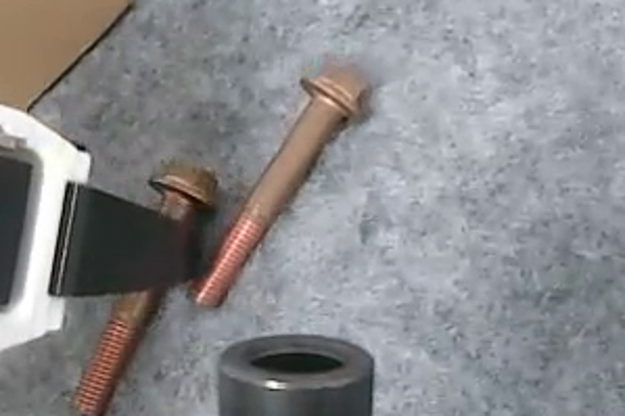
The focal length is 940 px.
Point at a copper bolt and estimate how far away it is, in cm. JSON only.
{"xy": [339, 88], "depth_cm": 25.9}
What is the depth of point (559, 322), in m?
0.228
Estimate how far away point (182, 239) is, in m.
0.237
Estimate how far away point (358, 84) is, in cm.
26.4
